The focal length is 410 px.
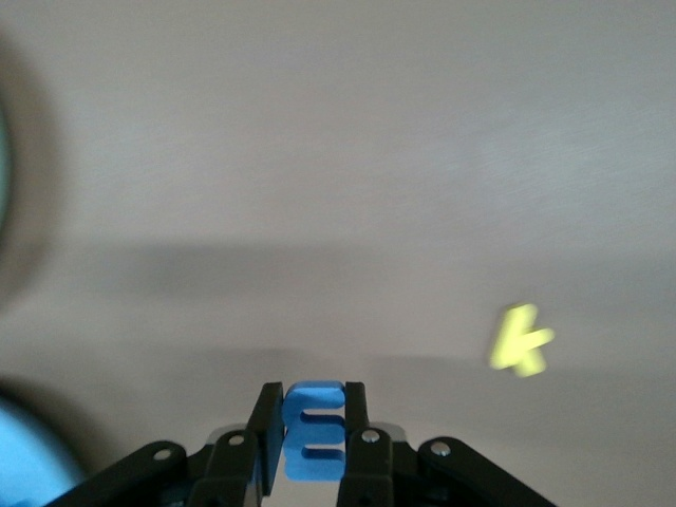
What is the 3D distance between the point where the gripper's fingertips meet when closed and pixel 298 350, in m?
0.07

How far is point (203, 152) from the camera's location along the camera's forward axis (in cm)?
22.1

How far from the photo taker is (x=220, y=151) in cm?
22.1

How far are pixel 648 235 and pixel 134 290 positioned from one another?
27.8 centimetres

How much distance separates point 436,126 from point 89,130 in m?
0.19

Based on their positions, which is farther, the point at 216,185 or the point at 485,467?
the point at 216,185

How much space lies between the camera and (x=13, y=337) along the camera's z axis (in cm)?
23.8

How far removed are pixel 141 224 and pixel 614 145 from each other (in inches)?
10.02

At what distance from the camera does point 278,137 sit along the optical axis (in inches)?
8.57

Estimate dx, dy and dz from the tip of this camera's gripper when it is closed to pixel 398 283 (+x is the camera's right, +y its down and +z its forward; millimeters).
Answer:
(42, -44, 56)

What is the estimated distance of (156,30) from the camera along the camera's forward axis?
21.7cm

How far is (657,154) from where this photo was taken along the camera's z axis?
205 millimetres

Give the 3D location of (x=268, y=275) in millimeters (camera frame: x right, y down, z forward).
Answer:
(-39, 11, 225)

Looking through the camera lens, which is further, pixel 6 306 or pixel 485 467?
pixel 6 306

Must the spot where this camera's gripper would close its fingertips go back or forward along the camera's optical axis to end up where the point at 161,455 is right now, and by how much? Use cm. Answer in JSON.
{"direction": "back", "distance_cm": 5.8}

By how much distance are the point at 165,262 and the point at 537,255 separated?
202 mm

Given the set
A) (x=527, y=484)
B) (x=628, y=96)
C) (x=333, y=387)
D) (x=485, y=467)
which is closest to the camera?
(x=485, y=467)

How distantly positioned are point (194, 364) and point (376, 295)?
0.11m

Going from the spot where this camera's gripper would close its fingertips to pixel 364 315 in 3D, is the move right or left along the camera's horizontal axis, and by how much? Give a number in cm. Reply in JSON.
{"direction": "right", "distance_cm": 2.4}

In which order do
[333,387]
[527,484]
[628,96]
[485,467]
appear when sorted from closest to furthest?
[485,467] < [333,387] < [628,96] < [527,484]

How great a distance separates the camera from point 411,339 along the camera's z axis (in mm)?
222

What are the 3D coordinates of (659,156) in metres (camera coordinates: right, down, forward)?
(0.162, -0.050, 0.205)

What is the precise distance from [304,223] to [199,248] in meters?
0.06

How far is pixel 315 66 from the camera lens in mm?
213

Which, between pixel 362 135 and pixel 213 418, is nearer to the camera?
pixel 362 135

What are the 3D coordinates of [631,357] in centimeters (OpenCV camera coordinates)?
(15.5, 5.4, 21.5)

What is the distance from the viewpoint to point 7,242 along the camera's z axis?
233mm
